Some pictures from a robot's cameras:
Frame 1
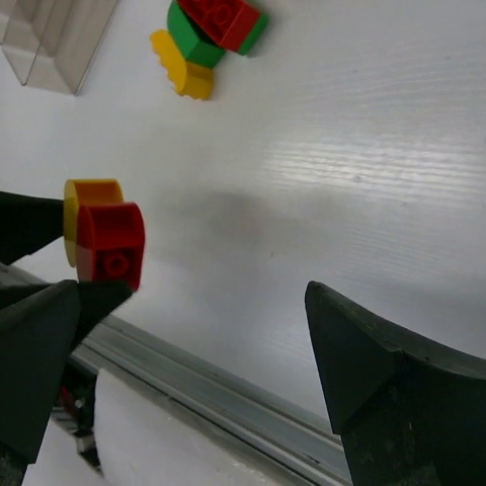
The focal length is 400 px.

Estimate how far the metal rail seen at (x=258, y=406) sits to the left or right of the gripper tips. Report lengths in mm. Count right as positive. +49
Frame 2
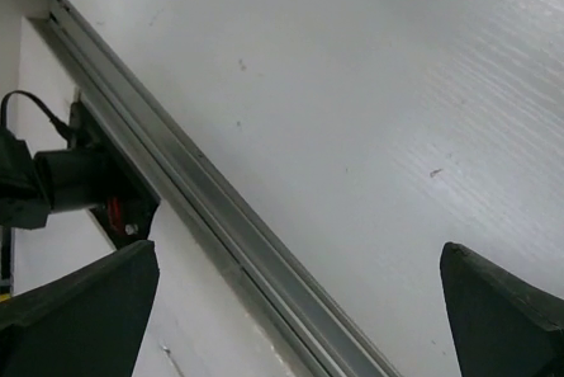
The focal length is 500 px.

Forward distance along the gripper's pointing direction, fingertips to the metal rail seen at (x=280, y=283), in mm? 96
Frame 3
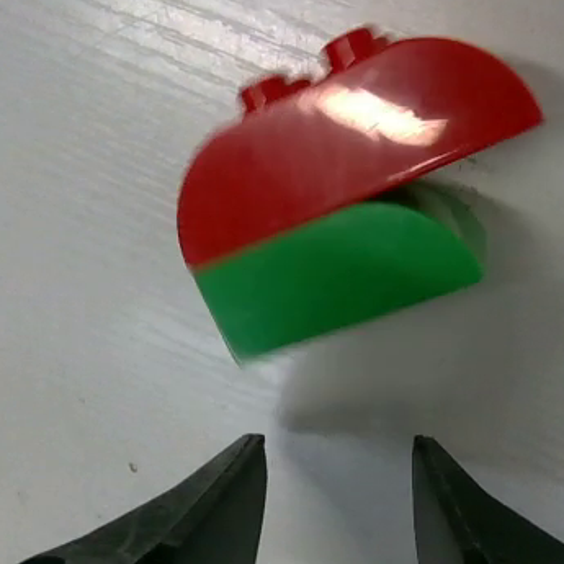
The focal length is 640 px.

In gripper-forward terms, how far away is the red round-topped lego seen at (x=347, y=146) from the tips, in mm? 17
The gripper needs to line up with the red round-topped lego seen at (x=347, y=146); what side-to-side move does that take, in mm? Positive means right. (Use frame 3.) +3
